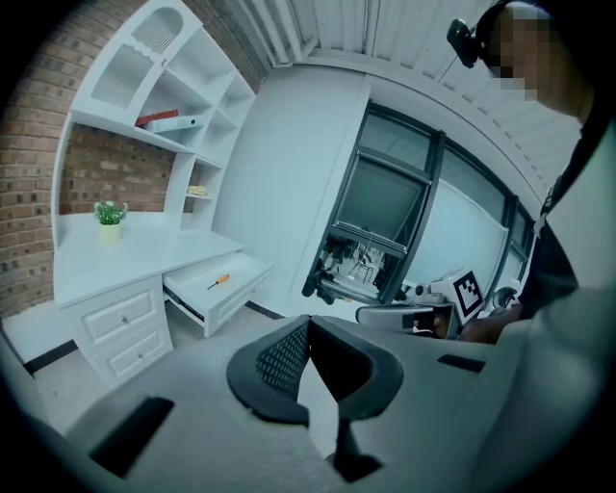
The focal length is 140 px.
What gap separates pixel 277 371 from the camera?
0.062m

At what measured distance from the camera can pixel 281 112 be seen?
1.104 metres

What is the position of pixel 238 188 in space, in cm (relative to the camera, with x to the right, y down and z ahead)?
(-66.8, -53.1, 126.0)

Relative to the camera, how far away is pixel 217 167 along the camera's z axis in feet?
2.955

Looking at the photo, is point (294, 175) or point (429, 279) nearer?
point (294, 175)

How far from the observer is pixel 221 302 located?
46.2cm

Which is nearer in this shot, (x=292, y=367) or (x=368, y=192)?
(x=292, y=367)

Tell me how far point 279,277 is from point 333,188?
0.933 meters

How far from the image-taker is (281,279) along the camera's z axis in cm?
132.8

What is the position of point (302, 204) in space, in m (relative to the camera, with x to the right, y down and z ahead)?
(-0.048, -0.332, 1.205)

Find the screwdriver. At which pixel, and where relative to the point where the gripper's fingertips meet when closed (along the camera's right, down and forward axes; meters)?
(218, 281), offset (-0.483, 0.146, 0.571)

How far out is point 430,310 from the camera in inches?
5.75

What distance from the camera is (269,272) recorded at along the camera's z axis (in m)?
0.932

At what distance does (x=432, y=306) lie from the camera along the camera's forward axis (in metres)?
0.151

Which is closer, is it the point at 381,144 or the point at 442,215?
the point at 442,215

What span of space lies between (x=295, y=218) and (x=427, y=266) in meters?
1.532

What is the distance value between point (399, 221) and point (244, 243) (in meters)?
1.646

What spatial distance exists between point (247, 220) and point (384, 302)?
5.542 feet
